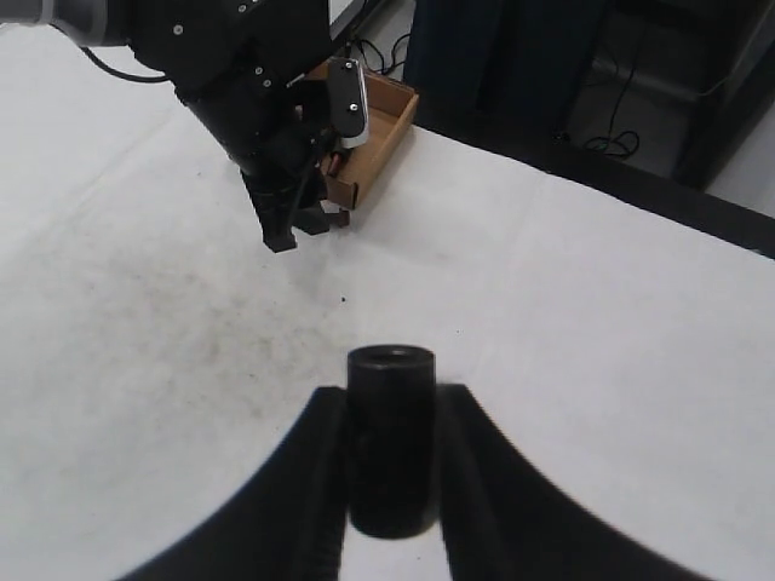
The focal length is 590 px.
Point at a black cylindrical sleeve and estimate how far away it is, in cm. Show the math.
Position in the image: (389, 454)
Endpoints: (390, 345), (393, 538)
Apparent size = √((393 − 390)² + (538 − 345)²) = 193 px
Physical size ≈ 3.6 cm
Distance = focal length × physical size ÷ apparent size = 590 × 3.6 ÷ 193 = 11.0 cm
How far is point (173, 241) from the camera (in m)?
0.563
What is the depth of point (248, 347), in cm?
50.9
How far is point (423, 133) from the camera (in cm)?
67.3
